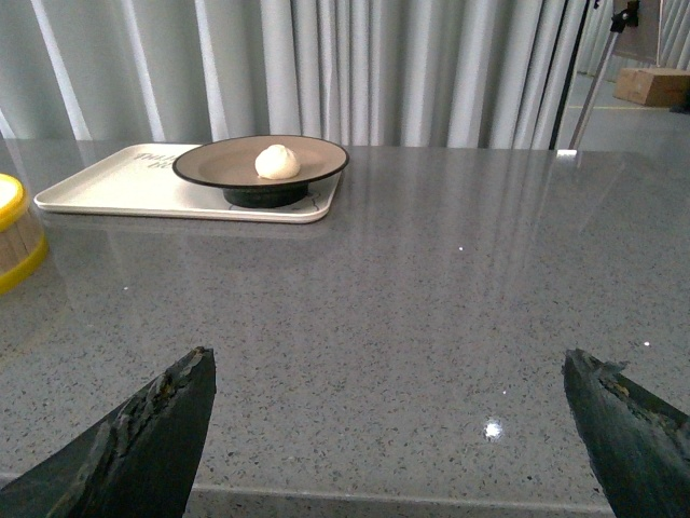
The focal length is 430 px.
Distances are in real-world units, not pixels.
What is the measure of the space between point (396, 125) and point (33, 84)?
68.7cm

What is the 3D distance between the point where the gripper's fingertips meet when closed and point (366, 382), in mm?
195

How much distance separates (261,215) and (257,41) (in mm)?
407

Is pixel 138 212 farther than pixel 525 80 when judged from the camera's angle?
No

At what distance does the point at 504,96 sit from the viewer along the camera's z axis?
741mm

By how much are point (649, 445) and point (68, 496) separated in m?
0.093

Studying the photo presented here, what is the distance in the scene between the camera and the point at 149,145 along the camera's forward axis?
777mm

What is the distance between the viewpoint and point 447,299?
0.371 m

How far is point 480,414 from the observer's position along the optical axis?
26.4 centimetres

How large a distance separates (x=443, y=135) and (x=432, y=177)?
0.643 ft

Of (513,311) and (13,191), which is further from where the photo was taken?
(13,191)

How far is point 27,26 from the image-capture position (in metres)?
0.751

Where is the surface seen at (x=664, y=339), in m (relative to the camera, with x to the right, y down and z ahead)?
(0.244, 0.057, 0.325)

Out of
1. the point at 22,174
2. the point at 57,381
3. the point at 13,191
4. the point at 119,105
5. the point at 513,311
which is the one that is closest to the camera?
the point at 57,381

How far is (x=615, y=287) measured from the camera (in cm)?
38.7

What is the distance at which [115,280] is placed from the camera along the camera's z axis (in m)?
0.399

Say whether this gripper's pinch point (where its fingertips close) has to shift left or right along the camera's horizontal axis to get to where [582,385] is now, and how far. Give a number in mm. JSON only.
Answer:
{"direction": "right", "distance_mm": 44}

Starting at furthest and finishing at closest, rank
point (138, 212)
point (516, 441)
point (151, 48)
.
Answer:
point (151, 48)
point (138, 212)
point (516, 441)

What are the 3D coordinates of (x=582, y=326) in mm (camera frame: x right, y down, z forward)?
(188, 49, 338)

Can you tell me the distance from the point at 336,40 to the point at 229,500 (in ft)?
2.218

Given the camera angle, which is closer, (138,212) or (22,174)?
(138,212)

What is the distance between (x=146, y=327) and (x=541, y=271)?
1.170 ft

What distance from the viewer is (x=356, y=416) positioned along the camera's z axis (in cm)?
26.3

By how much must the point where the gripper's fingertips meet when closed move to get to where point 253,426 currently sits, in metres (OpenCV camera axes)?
(-0.063, 0.075, 0.156)

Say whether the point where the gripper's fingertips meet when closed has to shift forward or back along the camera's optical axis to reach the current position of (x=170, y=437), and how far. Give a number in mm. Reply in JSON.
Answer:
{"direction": "back", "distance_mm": 22}

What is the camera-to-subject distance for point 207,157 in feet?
1.950

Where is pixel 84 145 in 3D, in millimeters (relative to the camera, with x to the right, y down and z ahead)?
(-495, -226, 807)
